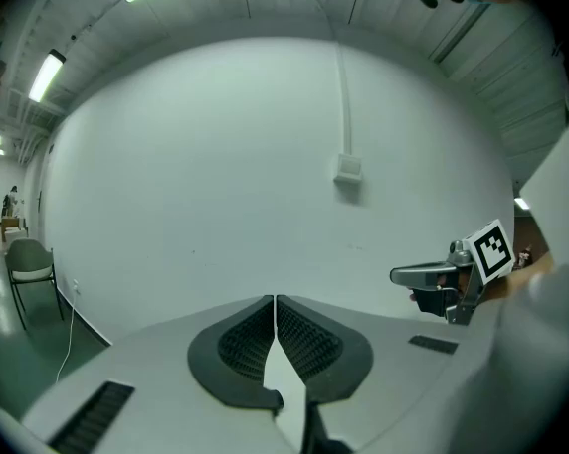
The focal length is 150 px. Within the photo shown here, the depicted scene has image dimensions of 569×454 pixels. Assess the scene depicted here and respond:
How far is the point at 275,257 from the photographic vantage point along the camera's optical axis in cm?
51.2

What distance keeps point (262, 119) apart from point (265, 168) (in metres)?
0.210

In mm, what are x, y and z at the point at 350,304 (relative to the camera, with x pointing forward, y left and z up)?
(519, -256, -297)

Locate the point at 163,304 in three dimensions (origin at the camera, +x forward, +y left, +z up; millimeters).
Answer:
(510, 534, -352)

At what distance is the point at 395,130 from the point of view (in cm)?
51.8

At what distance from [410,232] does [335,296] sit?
401 millimetres

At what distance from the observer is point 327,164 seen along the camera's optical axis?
0.510 metres

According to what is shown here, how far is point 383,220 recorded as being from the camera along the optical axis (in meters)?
0.520

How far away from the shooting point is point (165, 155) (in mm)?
500

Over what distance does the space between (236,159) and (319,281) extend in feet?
1.765

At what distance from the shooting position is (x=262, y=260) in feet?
1.679

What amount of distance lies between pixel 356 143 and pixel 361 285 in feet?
1.788

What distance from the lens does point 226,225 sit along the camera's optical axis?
1.669 feet

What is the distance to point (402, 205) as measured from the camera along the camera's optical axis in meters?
0.521

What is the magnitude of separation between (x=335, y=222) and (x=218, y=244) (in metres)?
0.425

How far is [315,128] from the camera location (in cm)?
50.7

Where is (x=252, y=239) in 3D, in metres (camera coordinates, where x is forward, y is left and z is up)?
(0.510, 0.112, -0.045)

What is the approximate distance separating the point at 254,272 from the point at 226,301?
0.545 ft
